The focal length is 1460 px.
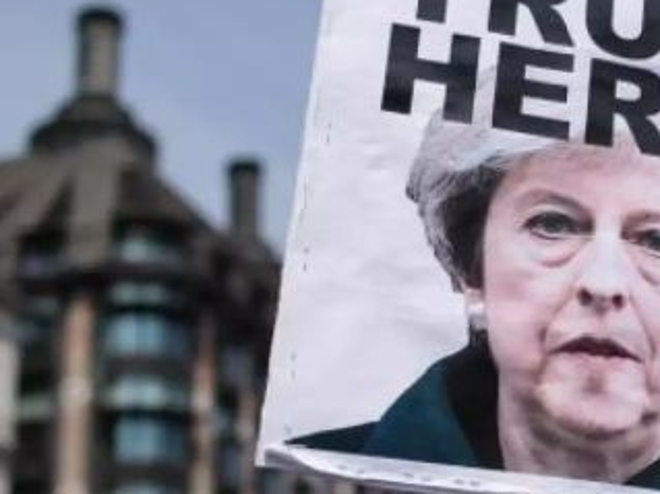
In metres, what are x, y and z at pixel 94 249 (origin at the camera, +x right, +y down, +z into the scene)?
(-6.50, 0.07, 42.48)

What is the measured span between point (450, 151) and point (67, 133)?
147 ft

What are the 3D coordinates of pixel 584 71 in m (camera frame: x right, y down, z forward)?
(0.67, -0.47, 3.83)

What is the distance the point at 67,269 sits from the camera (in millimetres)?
42008

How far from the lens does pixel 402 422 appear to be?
3530 millimetres

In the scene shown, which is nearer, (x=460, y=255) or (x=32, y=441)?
(x=460, y=255)

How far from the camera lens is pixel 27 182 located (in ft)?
153

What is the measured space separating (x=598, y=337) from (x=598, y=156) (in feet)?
1.59

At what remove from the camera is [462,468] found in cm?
352

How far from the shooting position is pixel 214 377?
4293cm

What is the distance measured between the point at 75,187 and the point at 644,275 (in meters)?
42.1

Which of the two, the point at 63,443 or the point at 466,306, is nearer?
the point at 466,306

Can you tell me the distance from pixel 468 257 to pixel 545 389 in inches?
15.5

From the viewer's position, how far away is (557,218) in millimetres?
3742

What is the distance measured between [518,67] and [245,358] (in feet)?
137

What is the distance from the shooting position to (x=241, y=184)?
2028 inches

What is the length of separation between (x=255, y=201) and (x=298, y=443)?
47760 mm

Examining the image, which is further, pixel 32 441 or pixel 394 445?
pixel 32 441

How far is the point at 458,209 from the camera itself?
3704 mm

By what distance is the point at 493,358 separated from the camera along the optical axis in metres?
3.64

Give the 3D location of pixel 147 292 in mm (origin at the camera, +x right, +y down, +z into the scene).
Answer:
(-4966, 1274, 41829)
